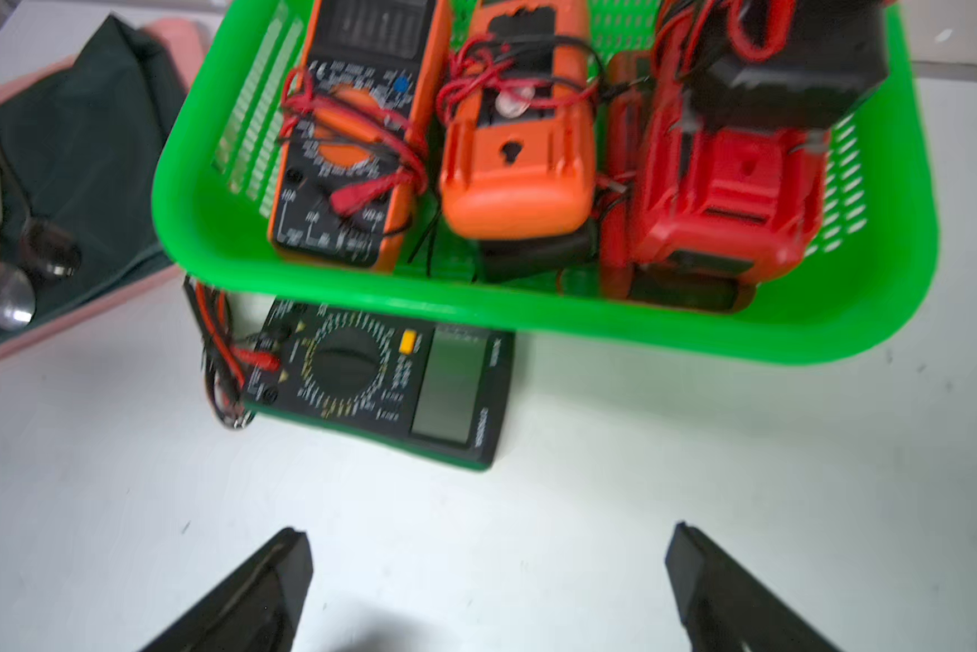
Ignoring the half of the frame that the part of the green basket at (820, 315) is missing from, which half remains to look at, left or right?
right
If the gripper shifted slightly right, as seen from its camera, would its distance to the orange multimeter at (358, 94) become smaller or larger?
larger
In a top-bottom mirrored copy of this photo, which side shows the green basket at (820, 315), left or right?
right
